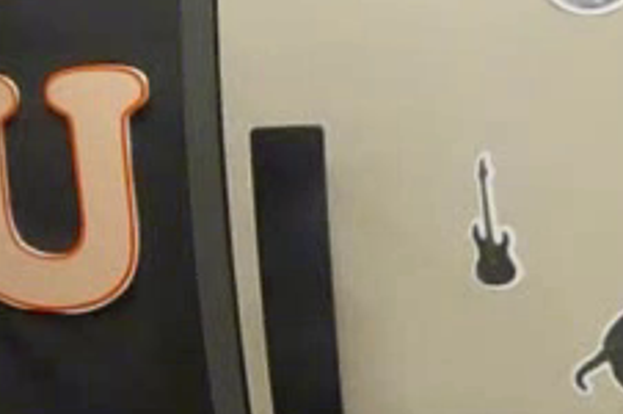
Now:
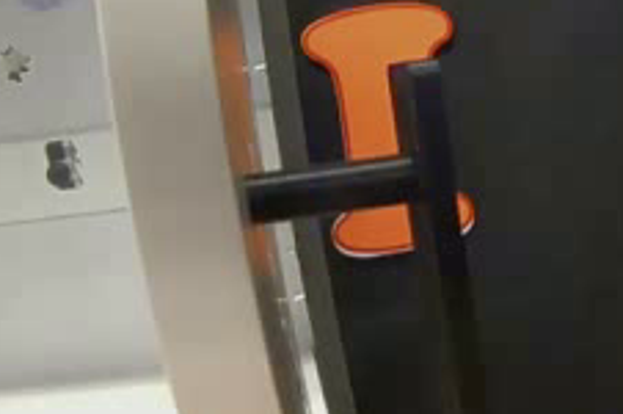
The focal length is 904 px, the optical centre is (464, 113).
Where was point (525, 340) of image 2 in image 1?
out of view
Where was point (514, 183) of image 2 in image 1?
out of view
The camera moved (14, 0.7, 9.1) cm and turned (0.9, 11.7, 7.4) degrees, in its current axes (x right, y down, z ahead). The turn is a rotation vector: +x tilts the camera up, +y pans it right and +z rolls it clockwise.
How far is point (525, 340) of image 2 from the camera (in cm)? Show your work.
In image 1: out of view, so can't triangulate
Depth ~ 101.0 cm
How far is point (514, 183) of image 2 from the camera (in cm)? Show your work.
In image 1: out of view, so can't triangulate
Depth ~ 100.6 cm
